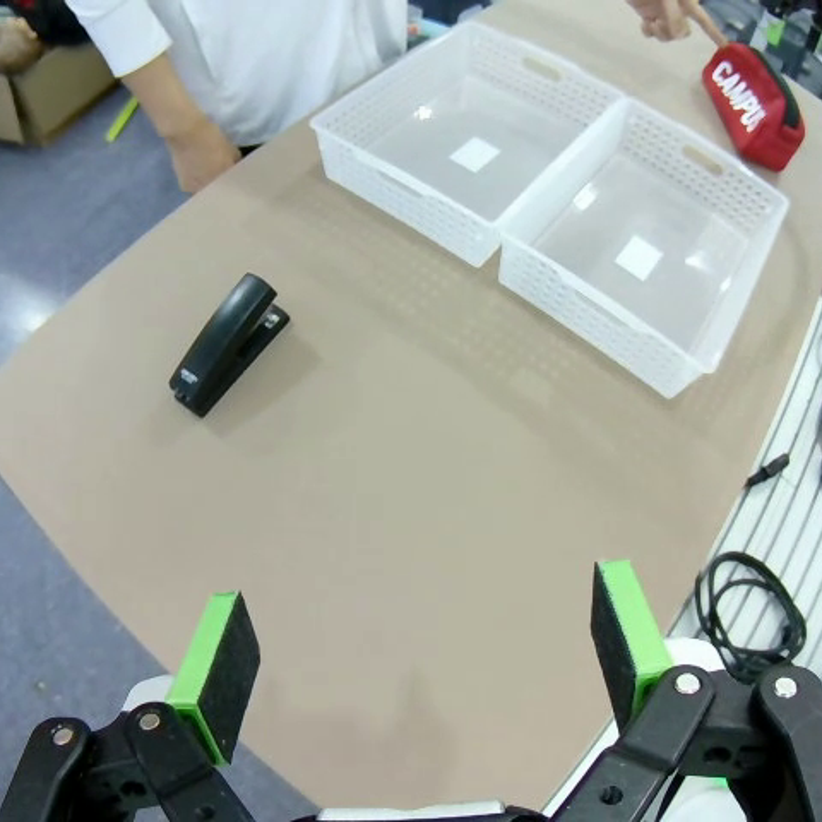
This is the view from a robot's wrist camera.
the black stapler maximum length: 117 millimeters
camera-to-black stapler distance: 487 millimeters
